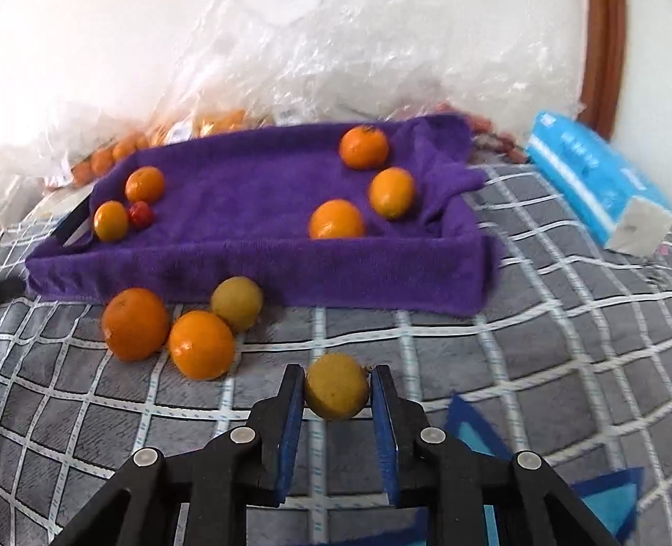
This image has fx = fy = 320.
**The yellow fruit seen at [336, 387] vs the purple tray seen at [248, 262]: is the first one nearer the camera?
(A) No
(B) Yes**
B

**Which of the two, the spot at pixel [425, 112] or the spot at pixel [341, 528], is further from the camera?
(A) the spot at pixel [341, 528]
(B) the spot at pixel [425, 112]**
B

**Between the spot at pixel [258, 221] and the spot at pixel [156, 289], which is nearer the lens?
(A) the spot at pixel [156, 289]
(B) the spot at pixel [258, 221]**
A

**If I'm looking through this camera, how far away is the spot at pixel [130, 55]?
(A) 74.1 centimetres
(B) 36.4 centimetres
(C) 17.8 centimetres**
B

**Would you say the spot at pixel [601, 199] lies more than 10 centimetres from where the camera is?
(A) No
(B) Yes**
B

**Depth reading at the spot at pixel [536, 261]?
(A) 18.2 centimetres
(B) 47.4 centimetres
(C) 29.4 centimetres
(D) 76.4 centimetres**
A

